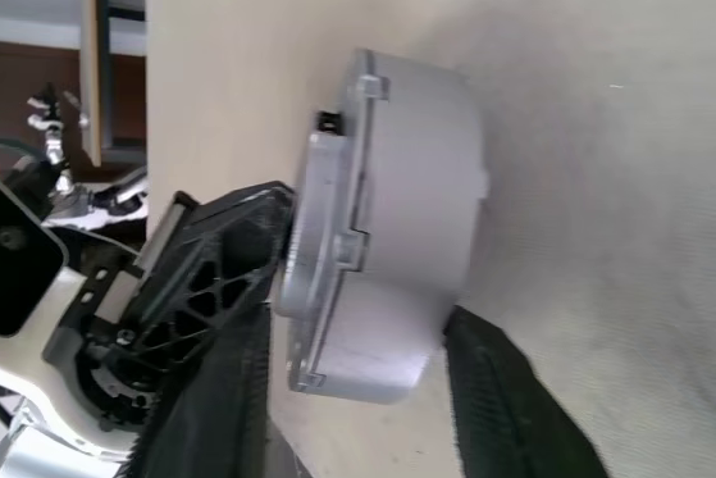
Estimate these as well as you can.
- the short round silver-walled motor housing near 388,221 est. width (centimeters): 3.0
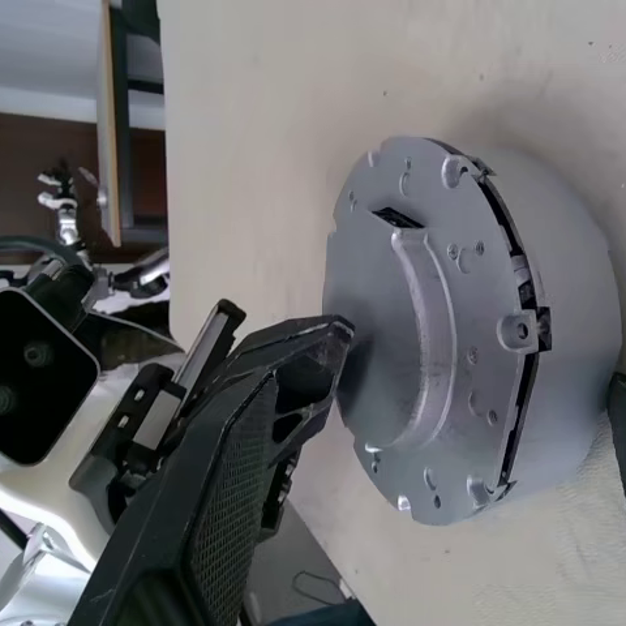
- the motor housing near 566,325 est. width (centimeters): 6.1
